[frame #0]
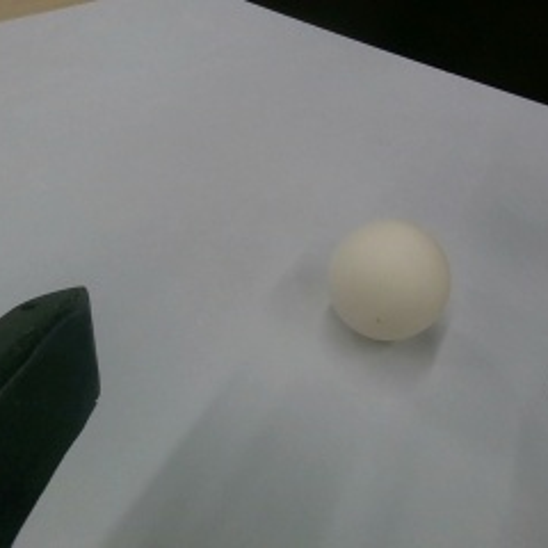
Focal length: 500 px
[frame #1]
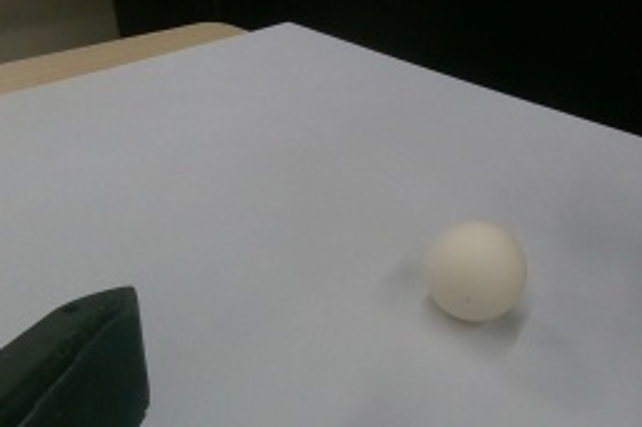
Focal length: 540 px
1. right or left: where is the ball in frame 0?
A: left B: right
B
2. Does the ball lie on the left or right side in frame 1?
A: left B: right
B
